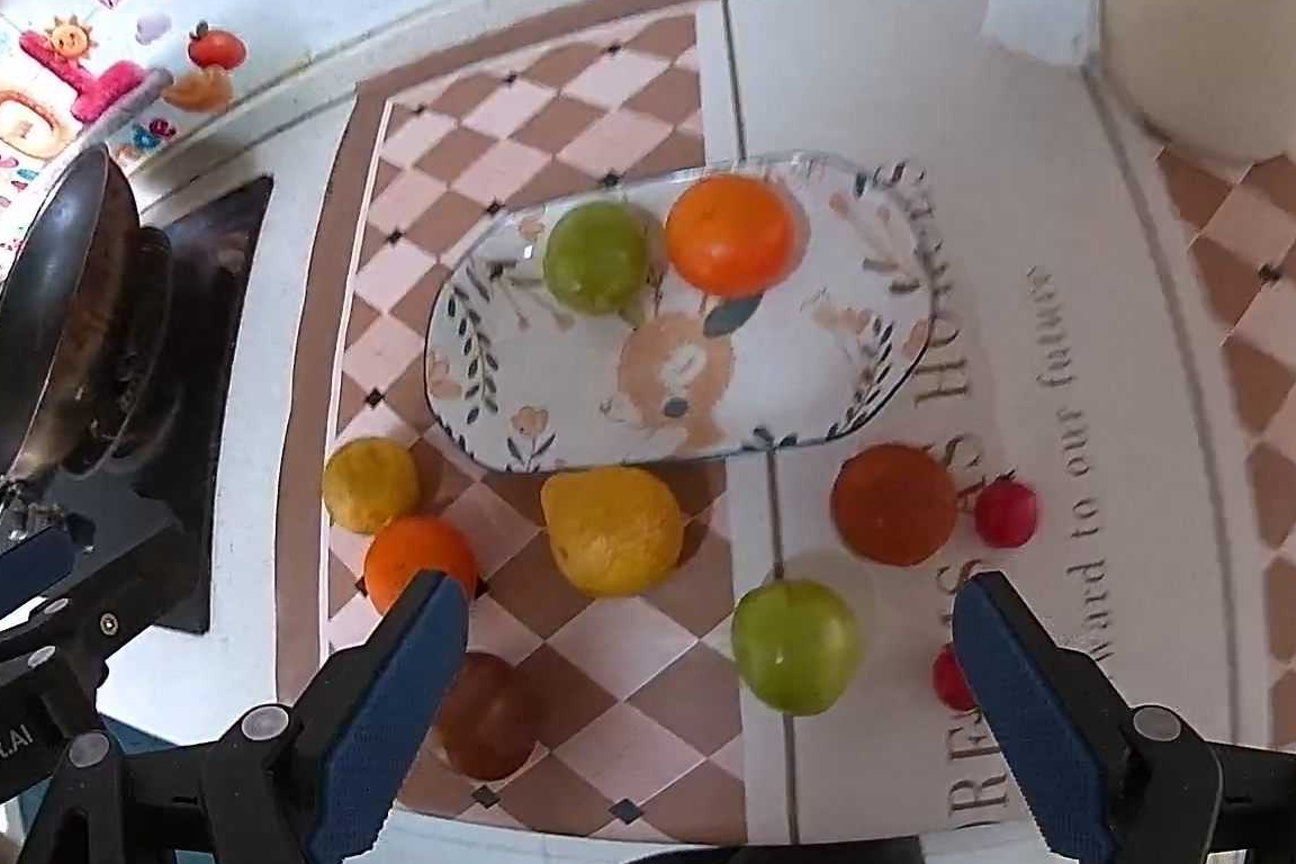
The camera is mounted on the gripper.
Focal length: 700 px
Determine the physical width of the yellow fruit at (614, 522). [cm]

Around 6.1 centimetres, I'd say.

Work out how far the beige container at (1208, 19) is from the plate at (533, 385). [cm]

roughly 41.7 centimetres

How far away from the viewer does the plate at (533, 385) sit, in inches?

It's about 14.8 inches away.

